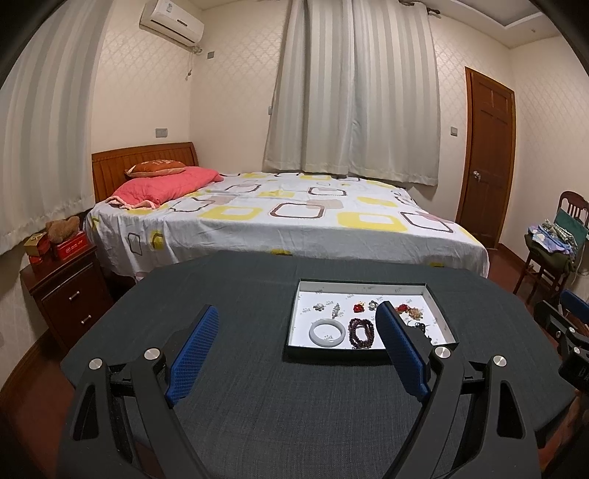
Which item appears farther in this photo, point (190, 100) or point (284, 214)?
point (190, 100)

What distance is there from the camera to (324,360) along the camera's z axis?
35.4 centimetres

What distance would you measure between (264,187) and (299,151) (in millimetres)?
754

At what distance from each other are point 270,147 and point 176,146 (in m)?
0.934

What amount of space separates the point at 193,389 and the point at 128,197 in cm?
124.8

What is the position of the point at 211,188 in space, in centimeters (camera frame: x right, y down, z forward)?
(-60.5, -40.9, 147.6)

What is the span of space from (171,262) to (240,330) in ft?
2.006

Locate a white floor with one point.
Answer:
(372, 305)

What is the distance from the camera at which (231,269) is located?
64.4 centimetres

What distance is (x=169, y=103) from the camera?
159.6 centimetres

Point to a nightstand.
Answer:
(66,295)

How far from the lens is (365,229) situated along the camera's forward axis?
74.3 cm

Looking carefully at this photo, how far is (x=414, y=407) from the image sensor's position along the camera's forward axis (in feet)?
0.817

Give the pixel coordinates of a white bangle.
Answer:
[328,332]

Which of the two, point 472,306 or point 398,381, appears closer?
point 398,381

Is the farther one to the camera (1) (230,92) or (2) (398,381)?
(1) (230,92)

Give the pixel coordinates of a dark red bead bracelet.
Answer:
[362,332]

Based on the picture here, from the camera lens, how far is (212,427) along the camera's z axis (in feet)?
0.736

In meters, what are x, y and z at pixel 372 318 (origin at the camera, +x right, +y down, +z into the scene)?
(0.162, 0.154, 0.451)

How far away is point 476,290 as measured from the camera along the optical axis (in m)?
0.530

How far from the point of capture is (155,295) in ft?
1.621
